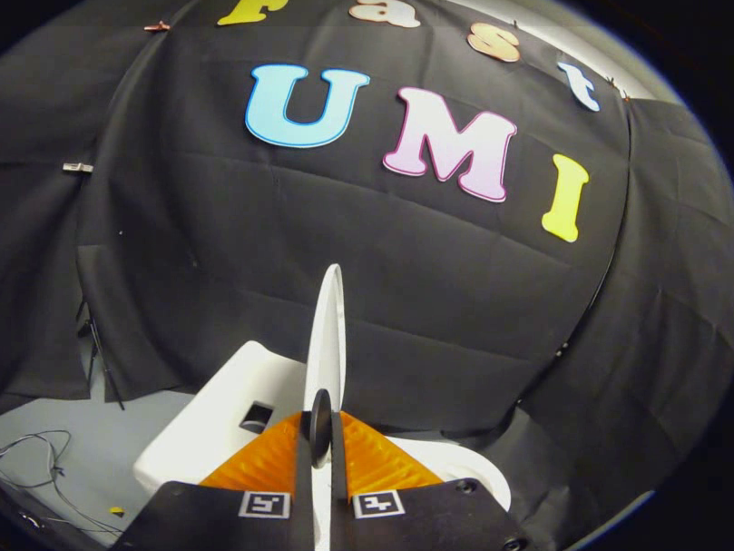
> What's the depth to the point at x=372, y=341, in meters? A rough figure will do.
0.97
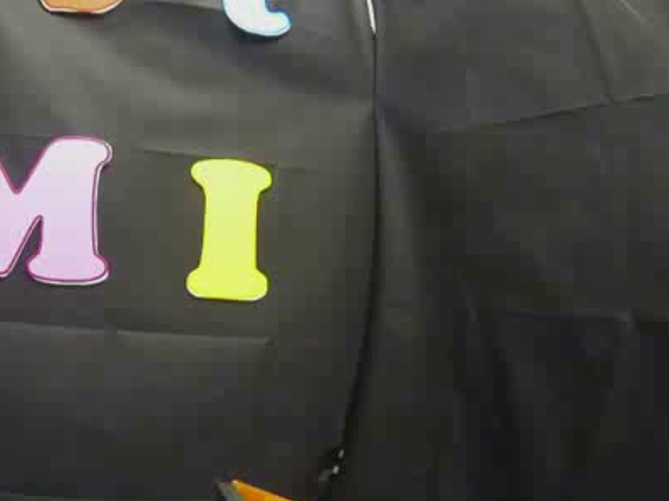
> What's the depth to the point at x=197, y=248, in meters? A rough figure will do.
1.06
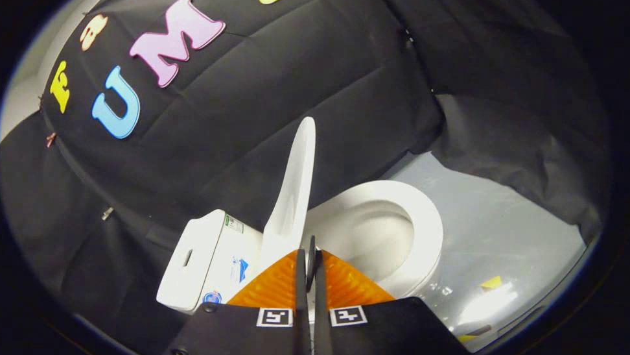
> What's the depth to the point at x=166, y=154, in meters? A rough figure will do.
0.81
